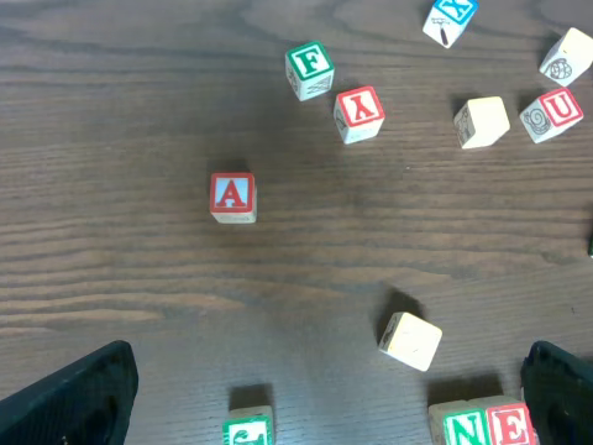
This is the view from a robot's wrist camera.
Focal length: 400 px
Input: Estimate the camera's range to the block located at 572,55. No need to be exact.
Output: about 34 centimeters
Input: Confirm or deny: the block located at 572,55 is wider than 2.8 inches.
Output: nope
